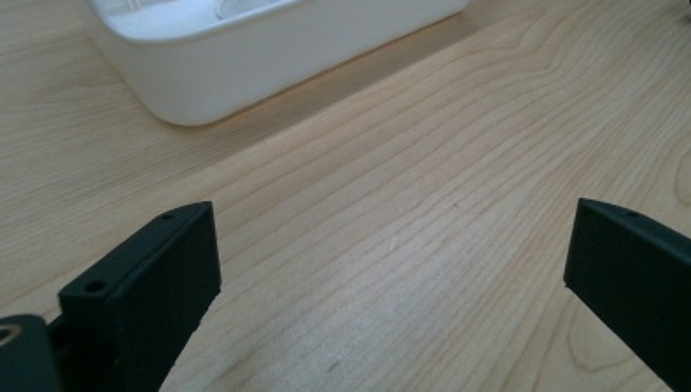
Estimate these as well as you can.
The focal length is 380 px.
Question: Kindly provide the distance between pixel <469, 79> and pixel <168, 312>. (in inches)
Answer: 7.7 inches

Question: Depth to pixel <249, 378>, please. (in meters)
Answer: 0.114 meters

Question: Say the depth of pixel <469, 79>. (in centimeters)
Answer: 21.2 centimeters

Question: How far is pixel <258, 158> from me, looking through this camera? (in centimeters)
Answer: 16.8 centimeters

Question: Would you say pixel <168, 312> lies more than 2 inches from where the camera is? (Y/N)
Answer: Y

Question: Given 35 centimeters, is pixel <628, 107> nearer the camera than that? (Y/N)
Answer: Y

